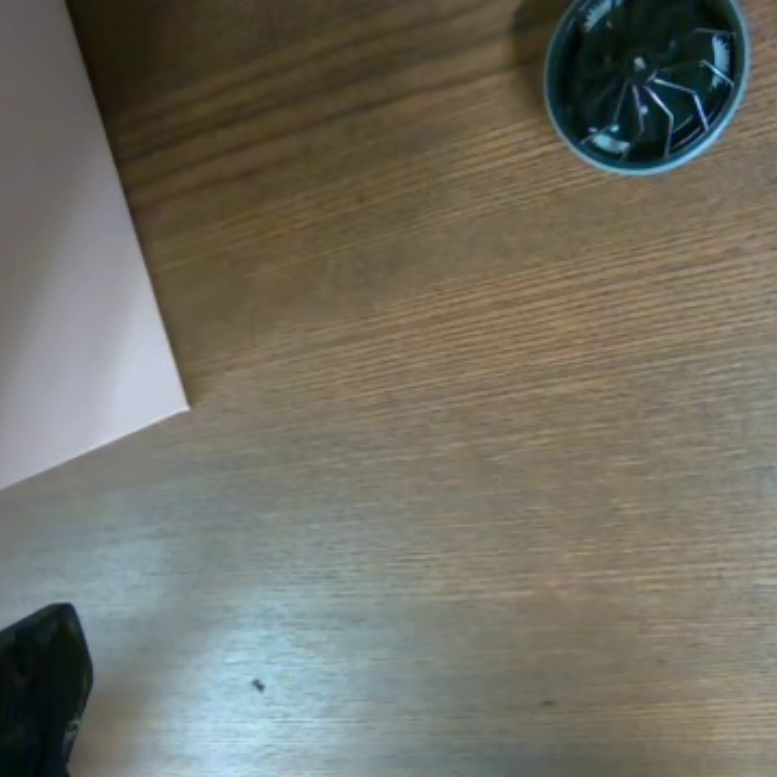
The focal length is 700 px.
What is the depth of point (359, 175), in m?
0.244
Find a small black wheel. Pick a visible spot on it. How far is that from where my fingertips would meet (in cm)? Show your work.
Where the fingertips would meet: at (421, 643), depth ≈ 9.5 cm
Small black wheel: at (648, 63), depth ≈ 17.9 cm
Forward = object depth - fingertip depth = 17.9 - 9.5 = 8.4 cm
Right of the fingertips ≈ 5.8 cm
Down from the fingertips ≈ -11.8 cm
Straight-line distance = √(forward² + right² + down²) = √(8.4² + 5.8² + (-11.8)²) = 15.6 cm
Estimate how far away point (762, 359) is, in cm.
21.5
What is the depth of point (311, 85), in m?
0.241
